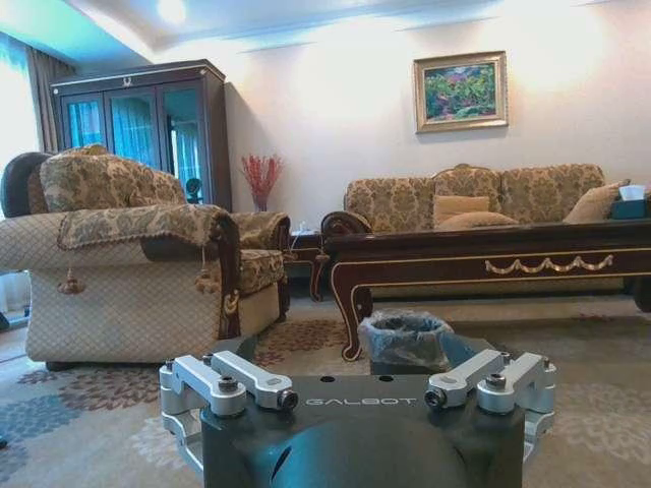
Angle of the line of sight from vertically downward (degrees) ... 88
